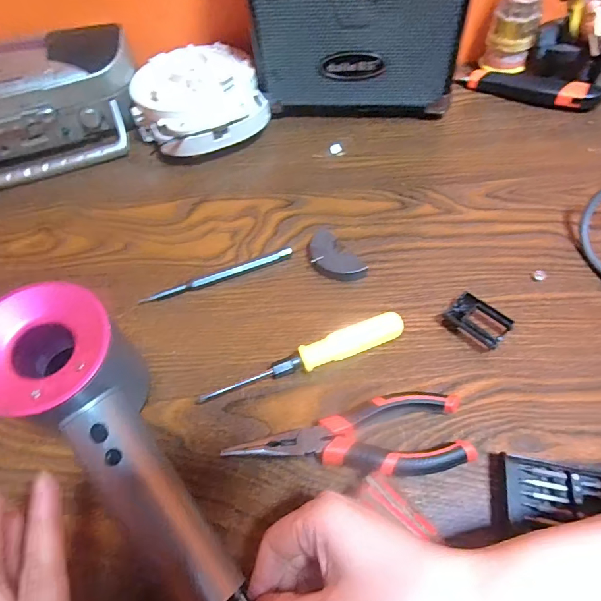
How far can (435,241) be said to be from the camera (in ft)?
1.21

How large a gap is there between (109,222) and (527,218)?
0.40 m

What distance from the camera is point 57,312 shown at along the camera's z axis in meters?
0.23

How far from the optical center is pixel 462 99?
479mm

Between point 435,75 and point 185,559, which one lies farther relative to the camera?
point 435,75

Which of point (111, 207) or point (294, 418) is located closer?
point (294, 418)

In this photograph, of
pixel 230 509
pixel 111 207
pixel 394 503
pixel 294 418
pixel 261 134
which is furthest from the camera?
pixel 261 134

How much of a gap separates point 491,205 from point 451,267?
8.8cm

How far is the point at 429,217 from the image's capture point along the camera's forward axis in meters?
0.39

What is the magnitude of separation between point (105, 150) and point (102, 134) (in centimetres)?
4.0

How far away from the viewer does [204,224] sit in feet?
1.32

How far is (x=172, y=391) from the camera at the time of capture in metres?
0.31

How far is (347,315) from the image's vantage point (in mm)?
337

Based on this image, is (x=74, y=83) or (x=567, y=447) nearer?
(x=567, y=447)

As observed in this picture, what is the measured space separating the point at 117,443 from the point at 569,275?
35.6cm

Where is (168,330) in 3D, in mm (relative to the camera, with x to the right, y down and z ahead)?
(-108, 25, 340)

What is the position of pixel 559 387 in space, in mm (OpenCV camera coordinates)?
(183, 61, 292)

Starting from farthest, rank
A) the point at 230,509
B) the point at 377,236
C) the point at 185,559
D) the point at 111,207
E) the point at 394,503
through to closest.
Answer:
the point at 111,207 → the point at 377,236 → the point at 230,509 → the point at 394,503 → the point at 185,559

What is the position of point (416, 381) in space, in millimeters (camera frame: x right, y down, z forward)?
(85, 59, 303)

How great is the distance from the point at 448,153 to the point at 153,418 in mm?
379

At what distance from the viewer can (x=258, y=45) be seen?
0.42m

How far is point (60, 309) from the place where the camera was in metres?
0.23

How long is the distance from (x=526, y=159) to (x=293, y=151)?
0.791 feet
